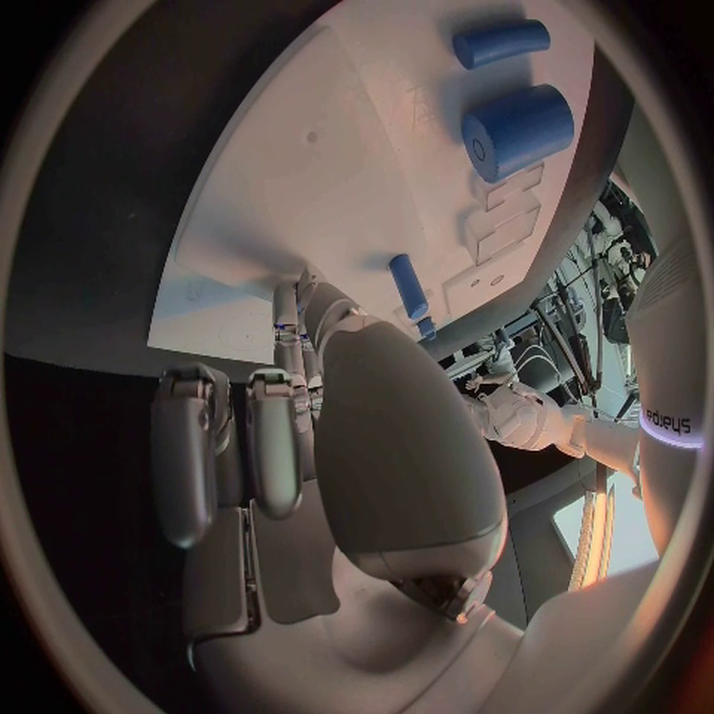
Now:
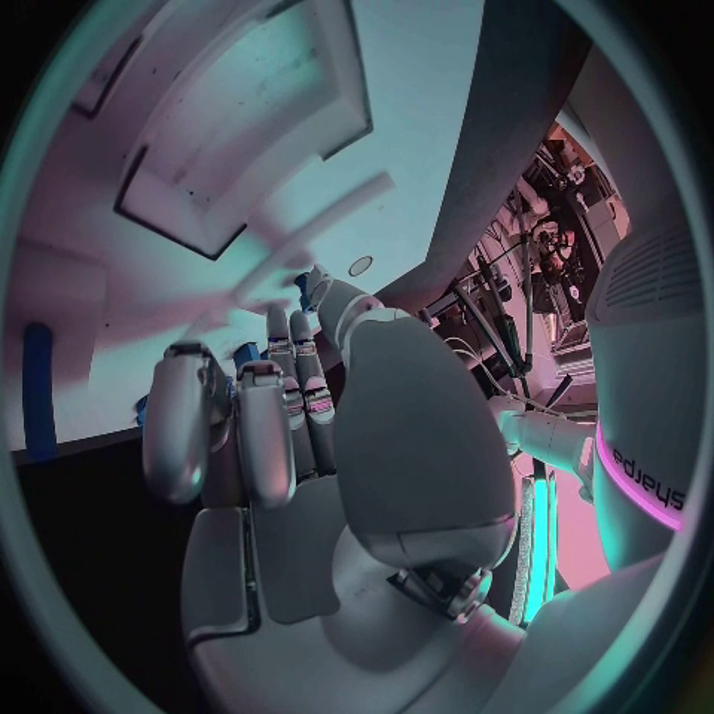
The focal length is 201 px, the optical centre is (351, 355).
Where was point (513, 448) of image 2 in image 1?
[581, 451]
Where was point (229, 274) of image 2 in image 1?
[453, 272]
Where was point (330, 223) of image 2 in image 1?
[497, 258]
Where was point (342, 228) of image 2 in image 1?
[499, 260]
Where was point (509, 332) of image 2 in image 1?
[582, 350]
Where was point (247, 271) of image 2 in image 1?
[460, 273]
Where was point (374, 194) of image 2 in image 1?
[514, 246]
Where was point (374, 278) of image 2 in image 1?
[496, 289]
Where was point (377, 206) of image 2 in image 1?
[513, 251]
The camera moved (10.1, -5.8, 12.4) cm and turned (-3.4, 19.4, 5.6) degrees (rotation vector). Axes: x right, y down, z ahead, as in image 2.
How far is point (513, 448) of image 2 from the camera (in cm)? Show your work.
In image 1: (581, 451)
Lens distortion: too large to triangulate
Estimated depth ≈ 38.9 cm
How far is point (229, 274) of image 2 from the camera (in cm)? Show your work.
In image 1: (453, 272)
Lens distortion: too large to triangulate
Estimated depth ≈ 9.5 cm
